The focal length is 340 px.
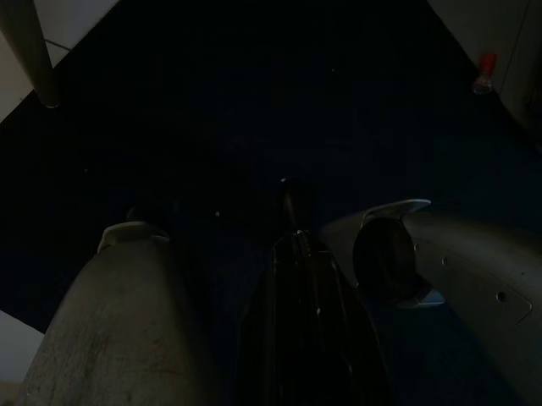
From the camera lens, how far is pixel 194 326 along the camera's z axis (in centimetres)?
14.3

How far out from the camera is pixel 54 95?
0.511 metres

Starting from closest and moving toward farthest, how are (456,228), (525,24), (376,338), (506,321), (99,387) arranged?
(376,338), (99,387), (506,321), (456,228), (525,24)

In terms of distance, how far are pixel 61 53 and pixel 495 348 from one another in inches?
26.84

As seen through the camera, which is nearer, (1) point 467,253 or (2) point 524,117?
(1) point 467,253

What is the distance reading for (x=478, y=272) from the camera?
224 millimetres

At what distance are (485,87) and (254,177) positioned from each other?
0.540 m

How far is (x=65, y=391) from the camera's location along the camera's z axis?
0.104 metres

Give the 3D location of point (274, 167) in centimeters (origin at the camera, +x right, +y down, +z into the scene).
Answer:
(0.5, -7.6, 64.6)

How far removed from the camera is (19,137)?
1.746 ft

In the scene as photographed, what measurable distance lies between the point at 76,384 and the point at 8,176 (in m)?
0.572

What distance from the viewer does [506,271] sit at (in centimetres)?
20.7

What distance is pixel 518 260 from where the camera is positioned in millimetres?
207

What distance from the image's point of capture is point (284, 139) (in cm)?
64.6

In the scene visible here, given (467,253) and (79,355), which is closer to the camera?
(79,355)

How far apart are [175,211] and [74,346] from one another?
0.499 metres

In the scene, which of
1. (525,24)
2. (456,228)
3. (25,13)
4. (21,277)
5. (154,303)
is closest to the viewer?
(154,303)

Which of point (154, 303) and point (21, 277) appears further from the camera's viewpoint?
point (21, 277)

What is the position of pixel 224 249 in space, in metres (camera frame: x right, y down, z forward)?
(-0.089, 0.082, 0.635)

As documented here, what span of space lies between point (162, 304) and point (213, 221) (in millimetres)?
483

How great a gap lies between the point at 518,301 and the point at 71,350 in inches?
8.98

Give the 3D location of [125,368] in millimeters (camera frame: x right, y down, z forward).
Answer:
(-48, 53, 109)

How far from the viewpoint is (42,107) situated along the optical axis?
1.768ft
